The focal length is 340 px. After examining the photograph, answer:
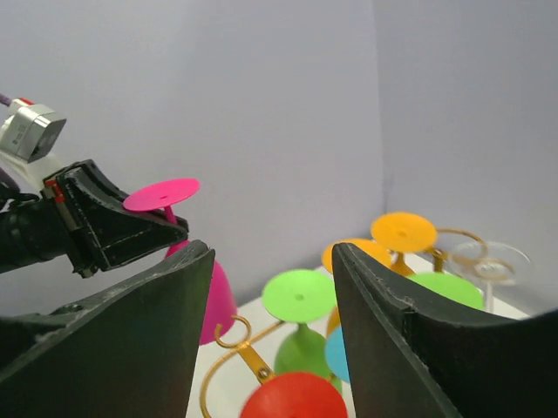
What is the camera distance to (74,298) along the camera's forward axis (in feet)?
2.19

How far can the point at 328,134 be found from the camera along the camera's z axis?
82.5cm

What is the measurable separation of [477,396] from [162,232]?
32.2 centimetres

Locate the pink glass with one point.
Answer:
[163,194]

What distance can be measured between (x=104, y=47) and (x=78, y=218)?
0.38m

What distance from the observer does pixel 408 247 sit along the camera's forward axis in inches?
15.22

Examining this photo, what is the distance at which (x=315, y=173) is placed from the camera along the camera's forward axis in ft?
2.77

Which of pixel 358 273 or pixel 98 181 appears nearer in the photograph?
pixel 358 273

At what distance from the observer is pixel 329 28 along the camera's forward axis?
730mm

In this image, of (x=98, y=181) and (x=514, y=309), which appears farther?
(x=514, y=309)

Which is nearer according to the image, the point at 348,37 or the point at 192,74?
the point at 192,74

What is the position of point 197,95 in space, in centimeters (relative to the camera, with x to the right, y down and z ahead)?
(-15.0, -21.1, 64.7)

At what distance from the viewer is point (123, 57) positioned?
0.57 metres

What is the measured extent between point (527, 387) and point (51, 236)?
0.35 meters

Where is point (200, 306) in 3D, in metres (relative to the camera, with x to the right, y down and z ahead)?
(-0.029, 0.038, 0.130)

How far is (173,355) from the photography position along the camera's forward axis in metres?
0.10

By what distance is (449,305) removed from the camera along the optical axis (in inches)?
3.07

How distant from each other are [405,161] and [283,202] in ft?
1.09
